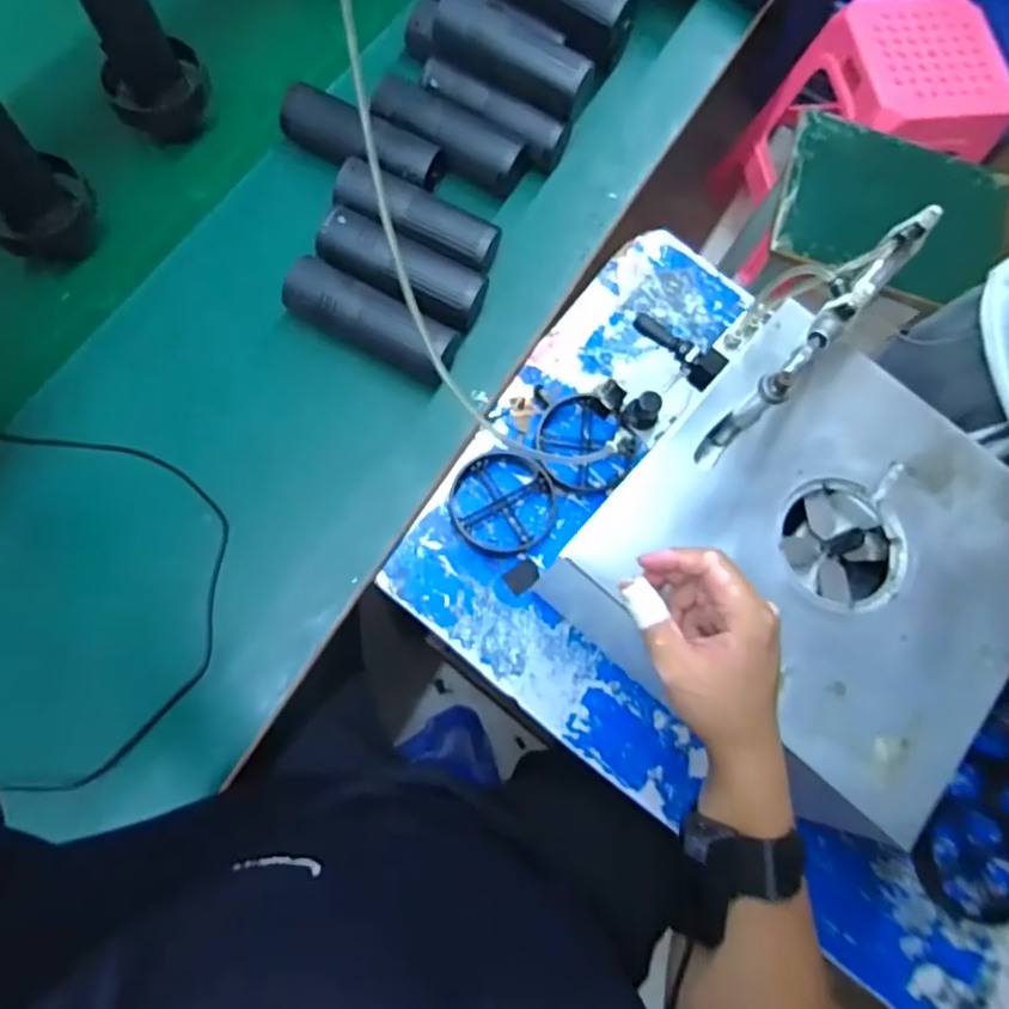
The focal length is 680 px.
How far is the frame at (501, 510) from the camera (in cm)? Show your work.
Edges: (446, 504), (558, 504)
Real size ≈ 10.6 cm
Apparent size = 558 - 446 = 112 px
Distance = focal length × real size / apparent size = 680 × 10.6 / 112 = 64.4 cm
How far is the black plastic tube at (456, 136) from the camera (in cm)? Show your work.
Edges: (373, 92), (520, 176)
Real size ≈ 17.6 cm
Apparent size = √((520 - 373)² + (176 - 92)²) = 169 px
Distance = focal length × real size / apparent size = 680 × 17.6 / 169 = 70.8 cm
